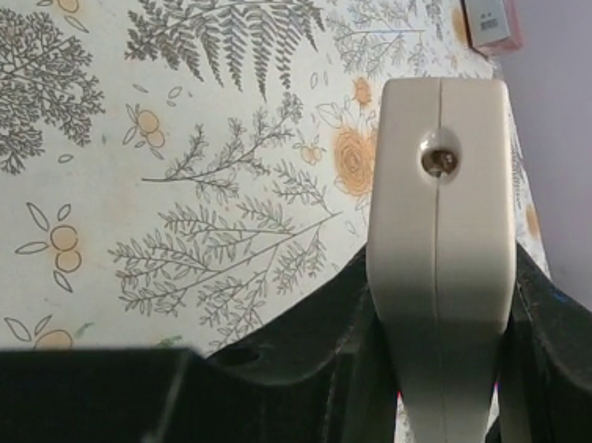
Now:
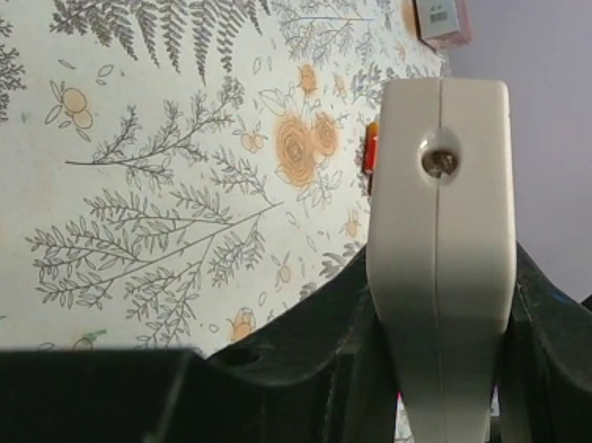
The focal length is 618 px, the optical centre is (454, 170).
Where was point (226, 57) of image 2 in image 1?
[285, 74]
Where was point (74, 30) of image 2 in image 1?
[146, 56]
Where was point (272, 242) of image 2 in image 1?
[333, 251]
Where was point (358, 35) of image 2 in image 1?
[410, 46]
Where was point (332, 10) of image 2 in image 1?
[383, 23]
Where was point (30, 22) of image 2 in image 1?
[108, 51]
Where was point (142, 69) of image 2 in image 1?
[207, 90]
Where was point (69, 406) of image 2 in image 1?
on the gripper
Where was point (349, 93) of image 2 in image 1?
hidden
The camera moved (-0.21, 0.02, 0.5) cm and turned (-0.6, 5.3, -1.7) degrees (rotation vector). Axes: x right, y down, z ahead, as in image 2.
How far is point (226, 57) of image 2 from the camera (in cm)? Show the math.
In image 1: (285, 74)
Lens distortion: small
Corrected for the turn = (285, 74) rotated by (0.6, -5.3, 1.7) degrees = (225, 58)
Shift in x = 225 − 226 = -1 px, too small to triangulate
Depth ≈ 32.9 cm
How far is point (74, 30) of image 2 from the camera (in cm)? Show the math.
In image 1: (146, 56)
Lens distortion: small
Corrected for the turn = (146, 56) rotated by (0.6, -5.3, 1.7) degrees = (74, 33)
Shift in y = 33 − 30 = 3 px, too small to triangulate
Depth ≈ 24.0 cm
